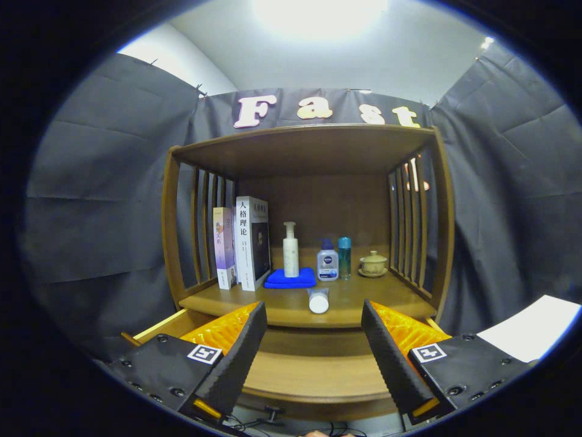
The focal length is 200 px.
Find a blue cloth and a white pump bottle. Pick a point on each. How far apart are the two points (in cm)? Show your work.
Blue cloth: pixel (276, 281), depth ≈ 49.1 cm
White pump bottle: pixel (289, 241), depth ≈ 55.1 cm
Difference in the image plane ≈ 11.7 cm
Depth difference = 55.1 - 49.1 = 6.0 cm
Straight-line distance = sqrt(difference in the image plane^2 + depth difference^2) = sqrt(11.7^2 + 6.0^2) = 13.1 cm
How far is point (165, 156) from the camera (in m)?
0.796
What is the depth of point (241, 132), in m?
1.054
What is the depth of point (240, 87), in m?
1.542
